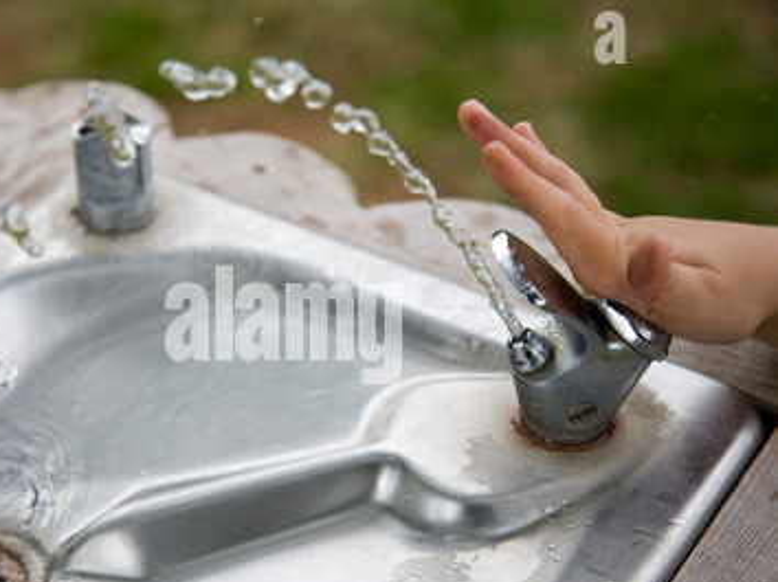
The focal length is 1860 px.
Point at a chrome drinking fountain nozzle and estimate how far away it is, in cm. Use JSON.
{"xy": [572, 352], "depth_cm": 79.1}
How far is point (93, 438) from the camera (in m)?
0.873
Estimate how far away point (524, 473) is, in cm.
81.4
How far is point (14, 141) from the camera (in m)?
1.029
